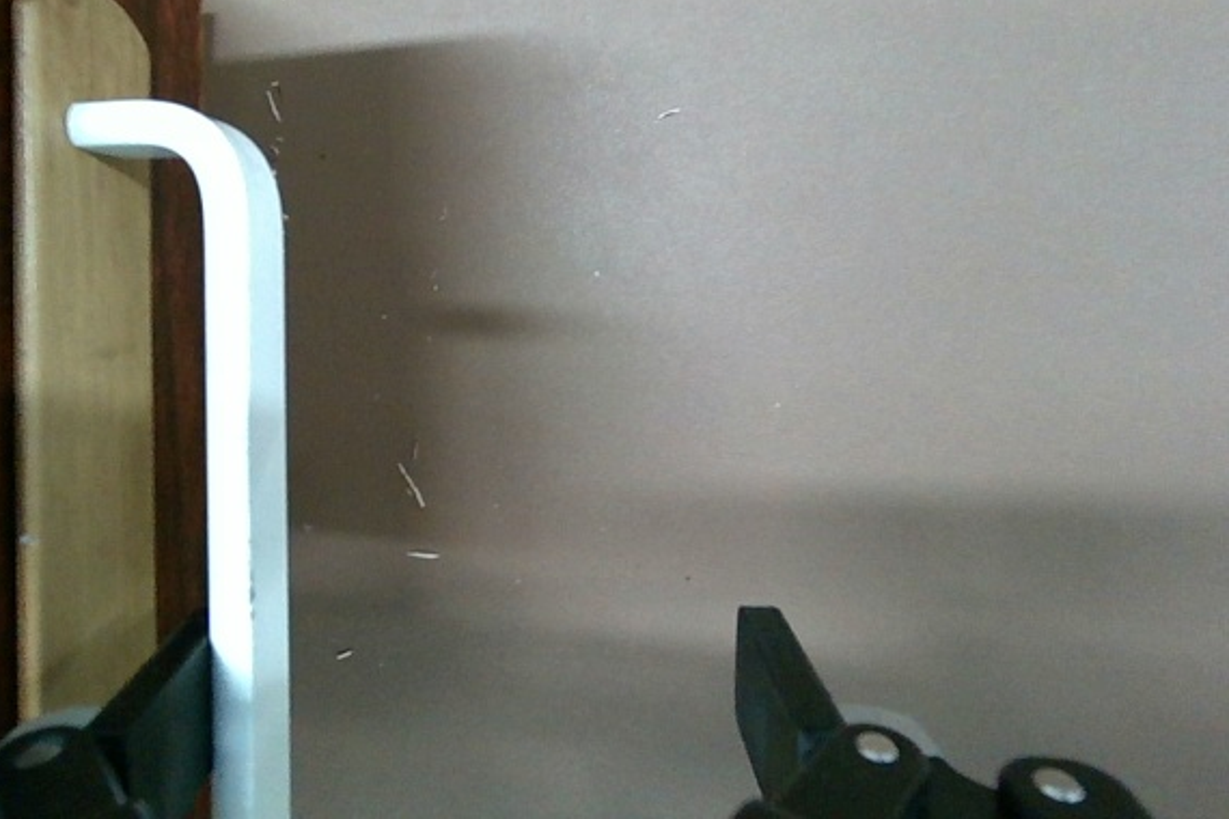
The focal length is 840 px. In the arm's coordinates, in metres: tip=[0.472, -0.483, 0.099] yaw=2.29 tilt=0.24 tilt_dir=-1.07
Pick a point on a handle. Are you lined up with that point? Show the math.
Handle: at (253, 434)
Spot straight below the gripper: (592, 490)
Gap right in the picture ≈ -0.024 m
Gap up in the picture ≈ 0.046 m
Picture right, in the arm's axes = (cos(yaw), sin(yaw)) = (cos(2.29), sin(2.29)) = (-0.659, 0.752)
Picture up, in the arm's axes = (-sin(yaw), cos(yaw)) = (-0.752, -0.659)
Move = gap right × picture right + gap up × picture up = -0.024 × (-0.659, 0.752) + 0.046 × (-0.752, -0.659) = (-0.019, -0.048) m
Goal = tip + move = (0.472, -0.483) + (-0.019, -0.048) = (0.453, -0.531) m
Distance to move = √((-0.019)² + (-0.048)²) = 0.052 m
Lined up (within 0.02 m)? 0.052 ≥ 0.02, so no
